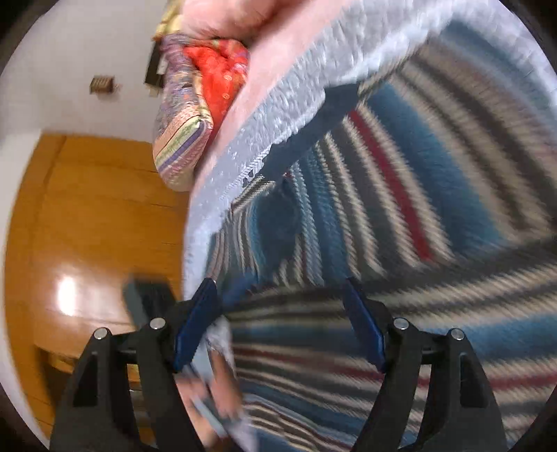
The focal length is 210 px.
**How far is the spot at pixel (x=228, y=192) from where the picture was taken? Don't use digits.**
Fifty centimetres.

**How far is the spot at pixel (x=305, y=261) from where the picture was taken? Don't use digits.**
Twenty-two centimetres.

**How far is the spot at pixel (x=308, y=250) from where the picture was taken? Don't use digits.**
Twenty-two centimetres.

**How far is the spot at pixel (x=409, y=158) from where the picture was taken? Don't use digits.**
Thirteen centimetres.

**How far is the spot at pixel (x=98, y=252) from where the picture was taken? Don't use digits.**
One hundred thirty-seven centimetres.

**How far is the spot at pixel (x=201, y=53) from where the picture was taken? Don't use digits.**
Fifty-three centimetres.

